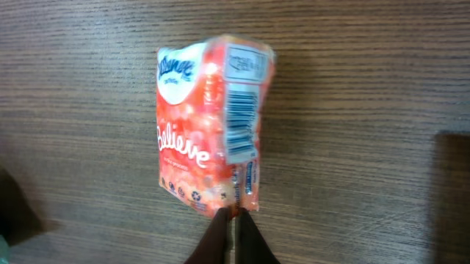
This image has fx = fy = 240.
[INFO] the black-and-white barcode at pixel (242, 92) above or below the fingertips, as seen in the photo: Above
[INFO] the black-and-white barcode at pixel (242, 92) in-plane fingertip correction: Right: 0.004 metres, up: 0.047 metres
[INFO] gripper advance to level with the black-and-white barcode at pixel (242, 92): 0.014 metres
